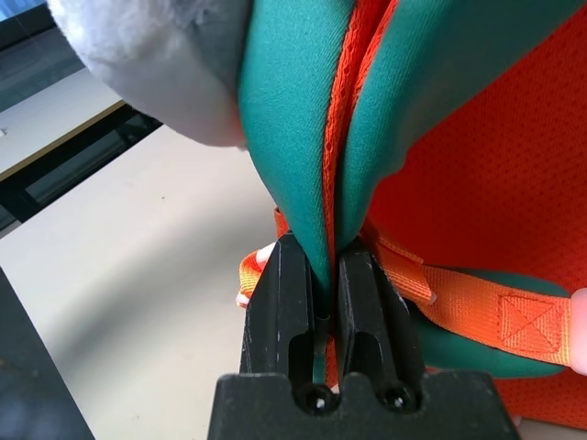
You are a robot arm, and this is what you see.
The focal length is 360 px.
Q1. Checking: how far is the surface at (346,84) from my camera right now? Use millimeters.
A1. 80

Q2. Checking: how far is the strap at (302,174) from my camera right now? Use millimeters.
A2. 95

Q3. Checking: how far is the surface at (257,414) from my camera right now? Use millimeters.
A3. 58

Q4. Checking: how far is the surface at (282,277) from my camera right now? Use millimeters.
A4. 92

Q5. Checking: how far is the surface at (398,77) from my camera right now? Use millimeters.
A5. 77

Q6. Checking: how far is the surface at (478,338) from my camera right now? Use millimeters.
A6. 125

